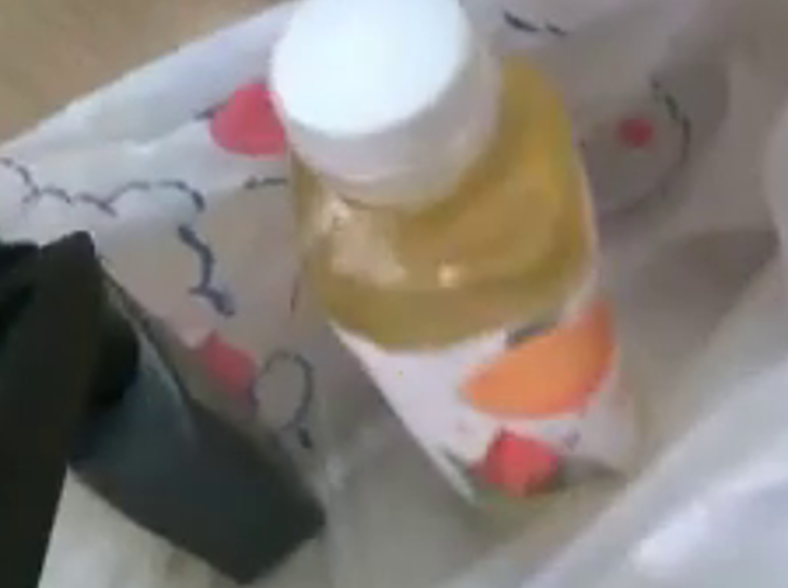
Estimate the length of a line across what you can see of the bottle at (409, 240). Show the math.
Actual size ≈ 5.8 cm
Edge pixels: (302, 264), (587, 203)
Apparent size = √((587 - 302)² + (264 - 203)²) = 291 px
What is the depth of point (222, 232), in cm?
29.2
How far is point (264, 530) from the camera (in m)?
0.303
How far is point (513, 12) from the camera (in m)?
0.275
